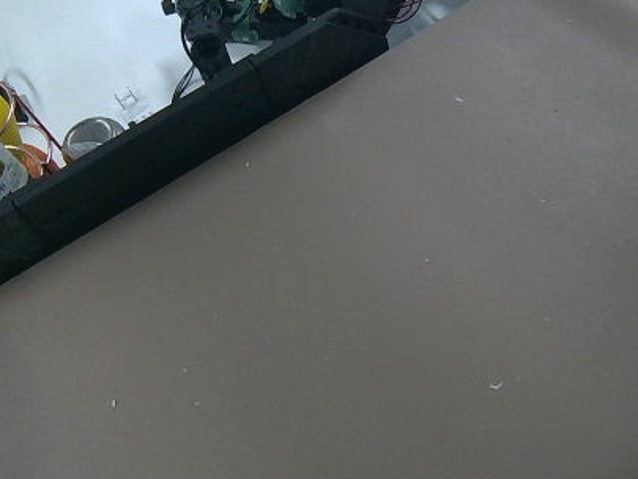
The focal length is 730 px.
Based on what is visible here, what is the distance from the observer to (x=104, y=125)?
0.656 m

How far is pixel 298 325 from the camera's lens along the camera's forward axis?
463 millimetres

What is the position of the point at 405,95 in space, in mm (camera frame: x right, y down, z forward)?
(64, -107, 542)

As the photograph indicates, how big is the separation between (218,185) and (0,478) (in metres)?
0.231

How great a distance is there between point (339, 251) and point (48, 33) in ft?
1.634

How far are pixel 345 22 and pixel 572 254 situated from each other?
9.39 inches

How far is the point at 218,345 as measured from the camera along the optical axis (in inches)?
18.41

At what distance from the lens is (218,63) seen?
661mm

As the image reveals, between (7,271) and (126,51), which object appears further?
(126,51)

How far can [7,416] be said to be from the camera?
0.475 metres

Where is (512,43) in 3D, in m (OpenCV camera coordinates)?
(0.146, -0.149, 0.546)

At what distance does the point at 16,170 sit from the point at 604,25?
1.455 feet

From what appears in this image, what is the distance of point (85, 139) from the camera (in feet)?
2.141

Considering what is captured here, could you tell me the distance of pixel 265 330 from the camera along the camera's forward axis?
46.6 cm

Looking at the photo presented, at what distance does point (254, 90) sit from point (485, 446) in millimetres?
294

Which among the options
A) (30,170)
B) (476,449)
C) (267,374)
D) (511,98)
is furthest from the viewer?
(30,170)

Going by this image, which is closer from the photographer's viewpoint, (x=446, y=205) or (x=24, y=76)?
(x=446, y=205)

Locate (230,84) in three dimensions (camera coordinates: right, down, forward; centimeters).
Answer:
(-6.0, -10.7, 51.9)

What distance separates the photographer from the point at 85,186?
1.672ft

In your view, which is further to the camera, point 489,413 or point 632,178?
point 632,178

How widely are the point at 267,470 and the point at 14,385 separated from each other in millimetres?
180

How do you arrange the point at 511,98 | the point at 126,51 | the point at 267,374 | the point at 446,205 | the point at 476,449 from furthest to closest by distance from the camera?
the point at 126,51, the point at 511,98, the point at 446,205, the point at 267,374, the point at 476,449

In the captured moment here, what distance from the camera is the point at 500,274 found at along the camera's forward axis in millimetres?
450
